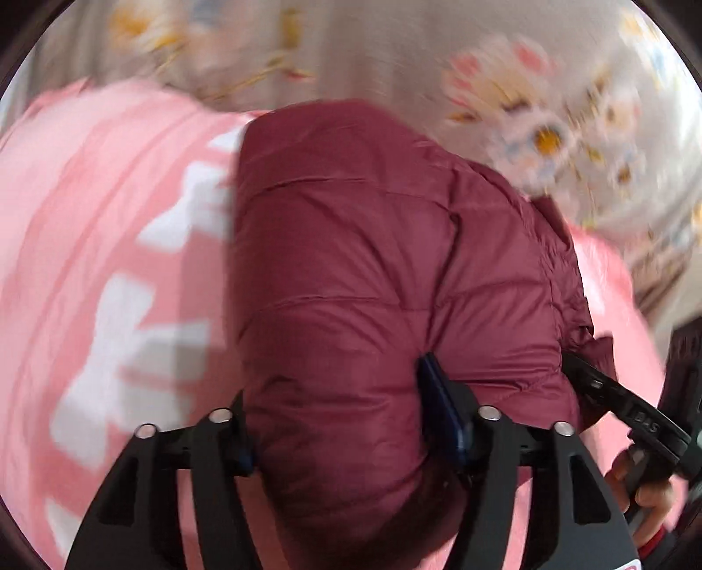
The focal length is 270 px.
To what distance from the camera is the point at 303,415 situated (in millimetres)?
75

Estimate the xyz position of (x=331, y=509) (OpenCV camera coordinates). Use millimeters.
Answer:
(-6, 65, 63)

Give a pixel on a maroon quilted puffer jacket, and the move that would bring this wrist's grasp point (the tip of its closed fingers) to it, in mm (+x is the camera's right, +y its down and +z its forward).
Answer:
(351, 272), offset (0, -42, -29)

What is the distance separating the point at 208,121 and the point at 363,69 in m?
0.214

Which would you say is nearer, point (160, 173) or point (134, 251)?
point (134, 251)

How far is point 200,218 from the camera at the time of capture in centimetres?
19.1

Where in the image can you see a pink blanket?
(88, 219)

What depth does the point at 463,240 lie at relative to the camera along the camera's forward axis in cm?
12.8

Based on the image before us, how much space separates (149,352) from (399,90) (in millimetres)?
407

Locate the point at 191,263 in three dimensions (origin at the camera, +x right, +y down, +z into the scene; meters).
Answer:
(-0.113, -0.021, 0.166)

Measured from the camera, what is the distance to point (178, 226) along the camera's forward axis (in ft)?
0.584

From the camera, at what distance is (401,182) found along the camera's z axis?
0.438ft

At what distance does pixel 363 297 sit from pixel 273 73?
373mm

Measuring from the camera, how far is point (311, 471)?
0.067 meters

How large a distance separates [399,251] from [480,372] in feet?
0.213

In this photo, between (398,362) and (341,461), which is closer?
(341,461)

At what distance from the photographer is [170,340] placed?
129 millimetres

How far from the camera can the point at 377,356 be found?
91 mm

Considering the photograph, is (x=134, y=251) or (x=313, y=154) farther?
(x=134, y=251)
